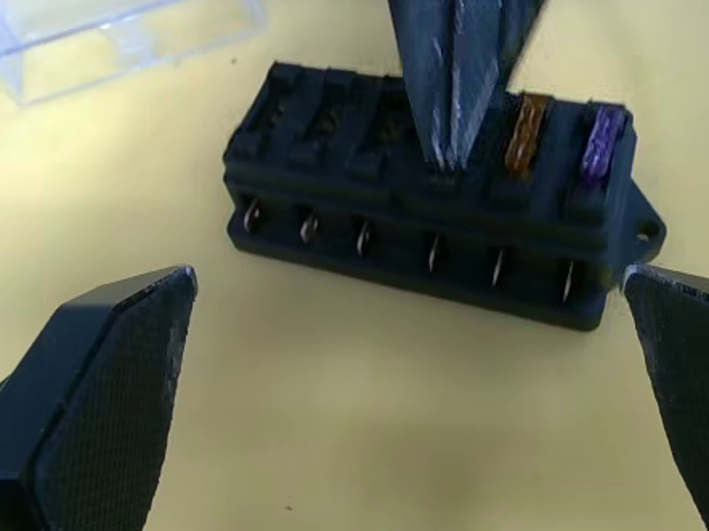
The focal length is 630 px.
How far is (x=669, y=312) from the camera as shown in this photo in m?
0.089

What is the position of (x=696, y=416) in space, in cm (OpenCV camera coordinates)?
(4.5, 2.0, 8.2)

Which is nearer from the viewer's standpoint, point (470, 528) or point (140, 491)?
point (140, 491)

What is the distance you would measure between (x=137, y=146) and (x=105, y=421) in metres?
0.144

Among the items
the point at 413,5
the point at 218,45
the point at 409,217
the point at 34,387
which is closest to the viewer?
the point at 34,387

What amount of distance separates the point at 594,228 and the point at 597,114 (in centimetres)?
2.6

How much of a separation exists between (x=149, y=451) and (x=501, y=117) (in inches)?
3.95

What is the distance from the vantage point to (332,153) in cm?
14.6

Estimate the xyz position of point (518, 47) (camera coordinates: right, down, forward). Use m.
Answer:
(0.031, -0.041, 0.117)

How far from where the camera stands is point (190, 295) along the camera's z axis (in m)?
0.100

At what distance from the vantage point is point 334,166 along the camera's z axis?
0.144 meters

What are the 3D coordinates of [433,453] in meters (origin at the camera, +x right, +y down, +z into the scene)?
(0.017, 0.039, 0.133)

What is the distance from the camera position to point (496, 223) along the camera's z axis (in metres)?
0.131

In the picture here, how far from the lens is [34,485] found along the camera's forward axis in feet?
0.188

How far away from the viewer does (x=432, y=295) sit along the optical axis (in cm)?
15.2

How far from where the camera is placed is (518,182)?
129 millimetres

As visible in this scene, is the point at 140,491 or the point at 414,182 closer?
the point at 140,491

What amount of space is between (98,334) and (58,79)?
182 millimetres

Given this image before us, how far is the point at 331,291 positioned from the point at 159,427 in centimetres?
7.7

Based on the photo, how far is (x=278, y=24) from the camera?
0.702 feet

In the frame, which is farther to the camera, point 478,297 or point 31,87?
point 31,87

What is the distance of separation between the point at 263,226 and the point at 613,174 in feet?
0.277

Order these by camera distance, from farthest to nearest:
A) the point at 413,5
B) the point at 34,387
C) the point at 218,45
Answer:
the point at 218,45 > the point at 413,5 > the point at 34,387
